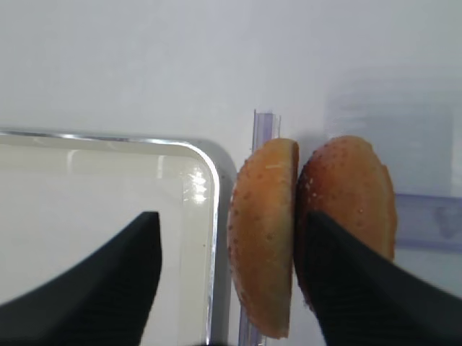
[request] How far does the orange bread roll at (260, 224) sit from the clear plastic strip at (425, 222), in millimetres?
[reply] 141 mm
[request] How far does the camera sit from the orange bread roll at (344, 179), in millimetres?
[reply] 149 mm
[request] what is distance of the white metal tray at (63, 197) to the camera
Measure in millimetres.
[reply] 268 mm
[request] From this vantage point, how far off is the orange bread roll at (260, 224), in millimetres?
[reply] 134 mm
